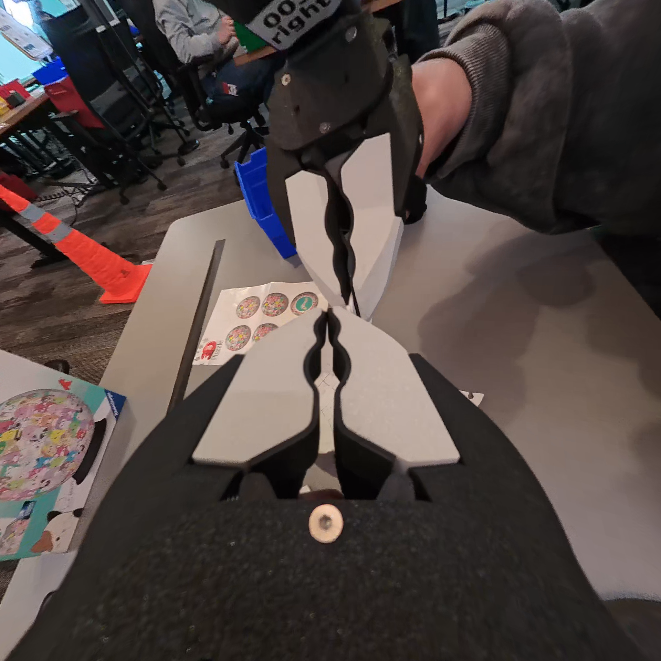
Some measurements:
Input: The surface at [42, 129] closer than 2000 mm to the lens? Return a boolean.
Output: False
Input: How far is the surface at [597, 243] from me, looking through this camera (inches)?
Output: ~13.8 in
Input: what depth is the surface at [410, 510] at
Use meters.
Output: ~0.051 m
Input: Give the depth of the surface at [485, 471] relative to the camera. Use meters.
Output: ~0.061 m
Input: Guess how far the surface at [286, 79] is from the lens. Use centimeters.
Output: ~15.7 cm
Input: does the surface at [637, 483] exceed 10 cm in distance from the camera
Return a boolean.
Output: True
